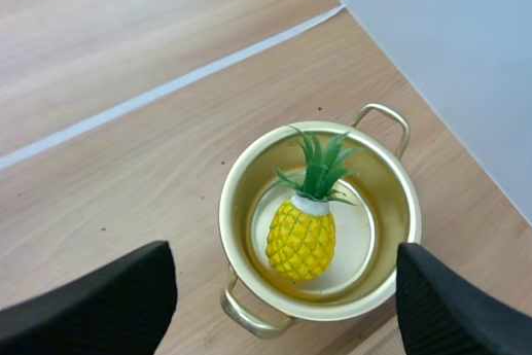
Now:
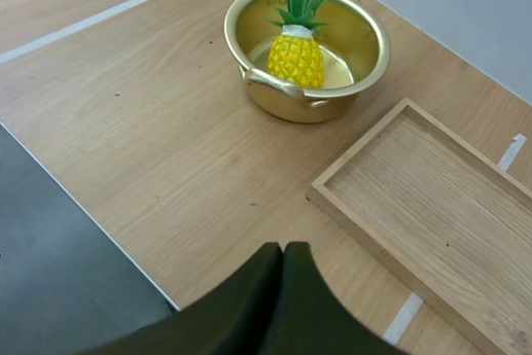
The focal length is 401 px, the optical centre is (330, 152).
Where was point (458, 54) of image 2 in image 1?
[519, 208]
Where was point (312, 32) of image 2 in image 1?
[327, 201]
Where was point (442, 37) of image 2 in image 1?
[505, 184]
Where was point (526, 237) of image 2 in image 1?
out of view
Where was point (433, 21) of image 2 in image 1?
[497, 164]
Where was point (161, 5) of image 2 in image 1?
[180, 102]
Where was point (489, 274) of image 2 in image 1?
out of view
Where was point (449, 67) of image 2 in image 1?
[502, 228]
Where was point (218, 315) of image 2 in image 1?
on the gripper
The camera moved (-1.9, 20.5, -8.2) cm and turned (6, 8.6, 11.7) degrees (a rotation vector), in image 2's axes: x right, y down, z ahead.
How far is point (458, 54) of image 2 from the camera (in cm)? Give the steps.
Match in image 1: (519, 208)
Lens distortion: small
Corrected for the turn = (519, 208) rotated by (-6, -8.6, -11.7) degrees = (463, 215)
Parallax in y = 215 - 54 = 161 px
Pixels from centre = 215 - 152 = 63 px
Depth = (focal length · move down - pixels from centre · move ahead) / parallax = (401 · 20.5 - 63 · (-8.2)) / 161 = (8220.5 - (-516.6)) / 161 = 8737.1 / 161 = 54.3 cm
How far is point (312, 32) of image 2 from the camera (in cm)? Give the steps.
Match in image 1: (327, 201)
Lens distortion: small
Corrected for the turn = (327, 201) rotated by (-6, -8.6, -11.7) degrees = (281, 251)
Parallax in y = 251 - 32 = 219 px
Pixels from centre = 251 - 152 = 99 px
Depth = (focal length · move down - pixels from centre · move ahead) / parallax = (401 · 20.5 - 99 · (-8.2)) / 219 = (8220.5 - (-811.8)) / 219 = 9032.3 / 219 = 41.2 cm
